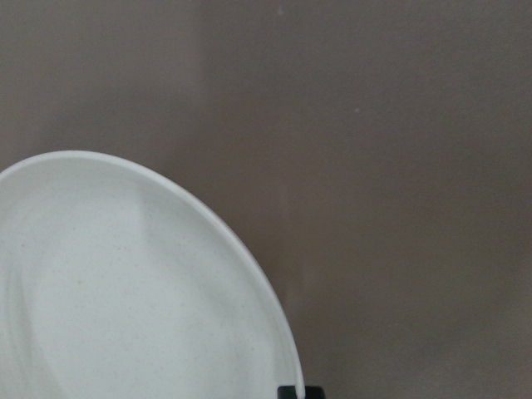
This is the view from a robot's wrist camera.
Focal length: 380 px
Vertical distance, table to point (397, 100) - 0.000 meters.
